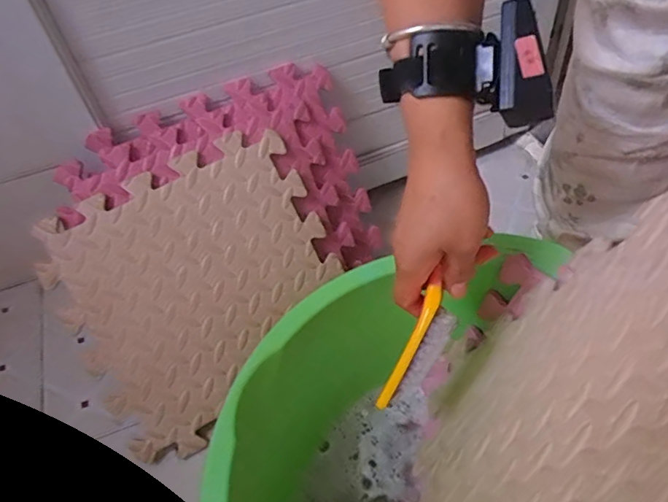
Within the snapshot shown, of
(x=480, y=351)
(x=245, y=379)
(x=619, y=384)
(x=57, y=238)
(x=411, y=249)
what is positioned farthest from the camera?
(x=57, y=238)

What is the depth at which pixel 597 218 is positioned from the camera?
0.509 meters

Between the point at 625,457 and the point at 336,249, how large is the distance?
439 millimetres

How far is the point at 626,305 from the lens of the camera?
0.950 feet

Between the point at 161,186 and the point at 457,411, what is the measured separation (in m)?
0.388

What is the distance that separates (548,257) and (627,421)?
204 mm

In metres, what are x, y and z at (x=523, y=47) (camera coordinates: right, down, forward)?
(0.112, -0.120, 0.296)

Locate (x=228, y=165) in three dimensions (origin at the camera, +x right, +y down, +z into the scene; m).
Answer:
(-0.120, -0.097, 0.571)

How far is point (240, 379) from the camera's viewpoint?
0.383 meters

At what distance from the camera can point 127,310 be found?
0.552 meters

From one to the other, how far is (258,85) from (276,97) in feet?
0.087

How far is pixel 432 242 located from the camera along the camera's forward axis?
32.4cm

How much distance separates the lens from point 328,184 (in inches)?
24.67

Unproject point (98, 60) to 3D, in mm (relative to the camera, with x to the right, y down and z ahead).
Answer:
(-243, -197, 520)

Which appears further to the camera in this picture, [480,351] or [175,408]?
[175,408]

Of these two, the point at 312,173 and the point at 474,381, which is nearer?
the point at 474,381

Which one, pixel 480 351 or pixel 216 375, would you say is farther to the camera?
pixel 216 375

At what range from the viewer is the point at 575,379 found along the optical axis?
0.983ft

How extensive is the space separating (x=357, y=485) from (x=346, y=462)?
26 millimetres

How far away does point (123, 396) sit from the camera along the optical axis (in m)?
0.546

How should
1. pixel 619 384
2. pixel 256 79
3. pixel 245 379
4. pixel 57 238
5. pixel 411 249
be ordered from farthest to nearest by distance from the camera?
1. pixel 256 79
2. pixel 57 238
3. pixel 245 379
4. pixel 411 249
5. pixel 619 384

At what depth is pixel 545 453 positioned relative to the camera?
0.290 m

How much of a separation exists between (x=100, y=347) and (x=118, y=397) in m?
0.057
